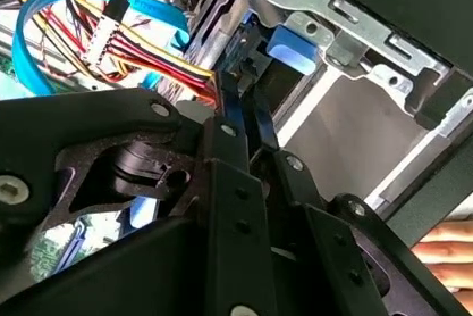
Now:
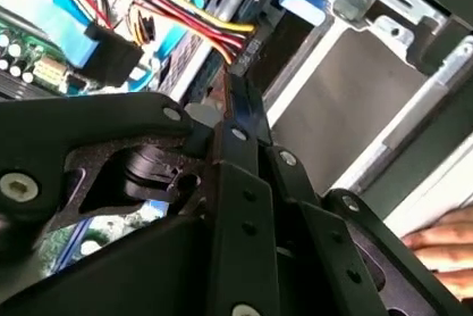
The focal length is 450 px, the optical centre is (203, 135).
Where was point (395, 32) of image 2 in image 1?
[393, 80]
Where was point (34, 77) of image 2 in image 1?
hidden
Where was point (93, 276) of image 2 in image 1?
on the gripper
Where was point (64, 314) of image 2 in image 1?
on the gripper
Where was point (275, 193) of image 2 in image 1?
on the gripper
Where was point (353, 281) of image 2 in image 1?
on the gripper
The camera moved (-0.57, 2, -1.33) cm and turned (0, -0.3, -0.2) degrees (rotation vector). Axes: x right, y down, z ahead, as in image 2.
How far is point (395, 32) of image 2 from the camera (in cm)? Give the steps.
In image 1: (393, 80)
Lens distortion: small
Without the rotation = (393, 80) rotated by (0, 0.3, 0.2) degrees = (396, 81)
Disparity in y = 81 - 32 = 49 px
Pixels from centre = 81 - 135 = -54 px
Depth = (focal length · move down - pixels from centre · move ahead) / disparity = (450 · 2 - (-54) · (-1.33)) / 49 = (900 - 71.82) / 49 = 828.18 / 49 = 16.9 cm
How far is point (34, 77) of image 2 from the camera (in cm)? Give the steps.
In image 1: hidden, so can't triangulate
Depth ≈ 32.2 cm
